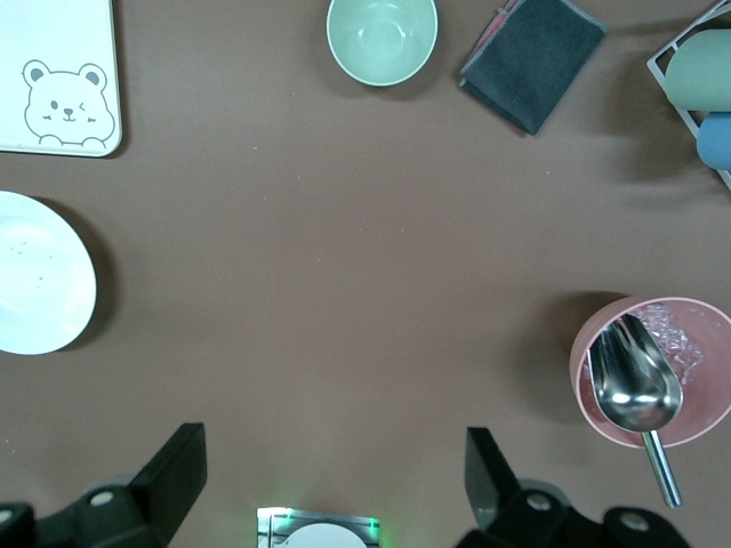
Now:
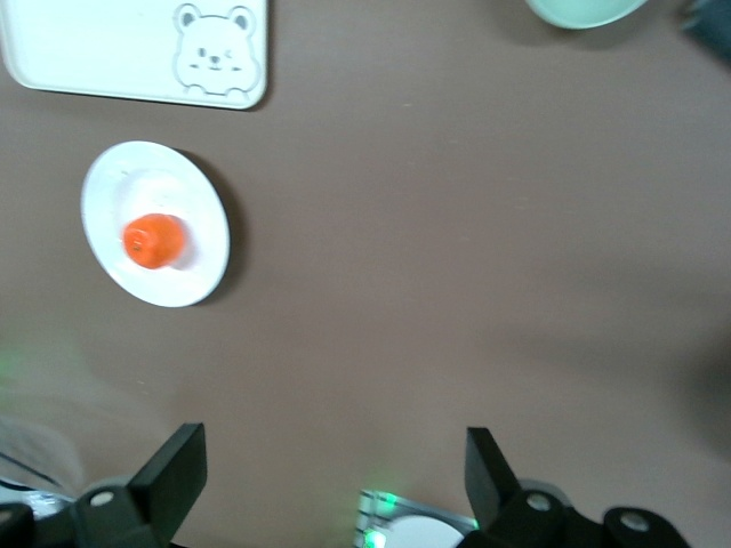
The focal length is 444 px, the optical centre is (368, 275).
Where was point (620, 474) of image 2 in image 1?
hidden
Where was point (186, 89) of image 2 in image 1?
[40, 139]
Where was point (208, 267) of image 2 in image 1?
[77, 310]
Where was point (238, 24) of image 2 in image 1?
[89, 79]
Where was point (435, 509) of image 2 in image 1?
[328, 514]
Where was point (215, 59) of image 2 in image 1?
[68, 111]
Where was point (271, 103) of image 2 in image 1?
[129, 150]
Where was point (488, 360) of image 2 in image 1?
[353, 365]
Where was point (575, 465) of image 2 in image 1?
[439, 448]
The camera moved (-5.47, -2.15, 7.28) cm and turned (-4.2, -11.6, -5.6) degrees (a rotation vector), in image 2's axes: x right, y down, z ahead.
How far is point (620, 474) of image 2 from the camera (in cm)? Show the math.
In image 1: hidden, so can't triangulate
Depth: about 56.5 cm
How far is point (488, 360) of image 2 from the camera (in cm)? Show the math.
In image 1: (353, 365)
Lens distortion: small
With the camera's turn undone = (353, 365) rotated by (4.2, 11.6, 5.6) degrees = (436, 335)
Disparity in x = 436 - 488 = -52 px
Pixels from centre = 436 - 368 = 68 px
Depth = (focal length * move right - pixels from centre * move ahead) / disparity = (444 * (-5.47) - 68 * 7.28) / (-52) = (-2428.68 - 495.04) / (-52) = -2923.72 / (-52) = 56.2 cm
